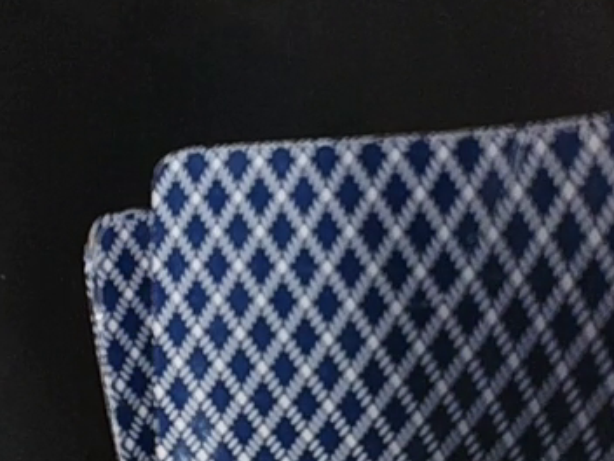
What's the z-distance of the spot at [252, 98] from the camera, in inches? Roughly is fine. around 7 in
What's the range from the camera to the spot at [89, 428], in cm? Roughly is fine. around 13 cm
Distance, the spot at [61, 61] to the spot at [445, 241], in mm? around 145 mm
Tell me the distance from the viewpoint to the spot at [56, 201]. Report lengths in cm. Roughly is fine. around 15 cm
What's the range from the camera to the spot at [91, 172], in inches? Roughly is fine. around 6 in
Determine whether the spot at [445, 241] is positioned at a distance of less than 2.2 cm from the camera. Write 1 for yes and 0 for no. 0
